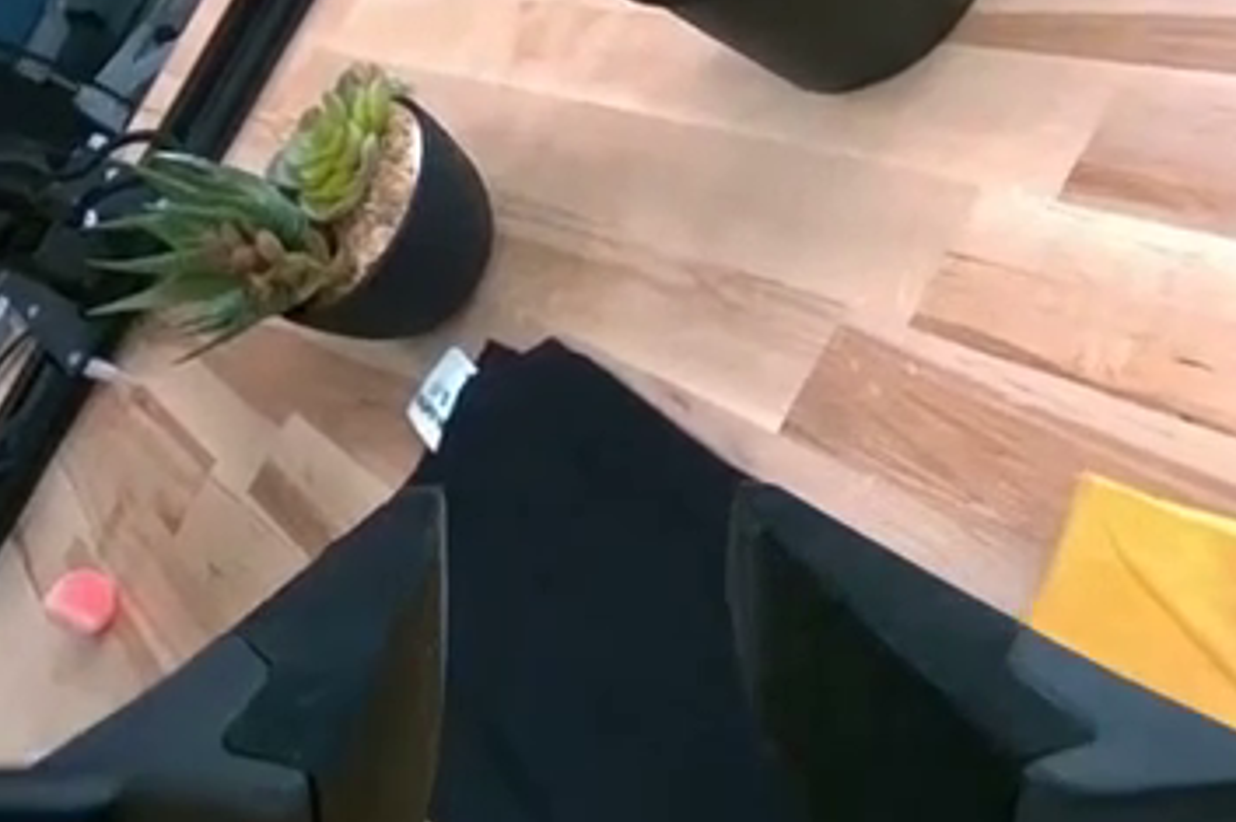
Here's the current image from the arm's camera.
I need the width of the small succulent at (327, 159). 6.2 centimeters.
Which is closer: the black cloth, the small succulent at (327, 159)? The black cloth.
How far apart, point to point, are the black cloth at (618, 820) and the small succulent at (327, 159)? 26.5 centimeters.
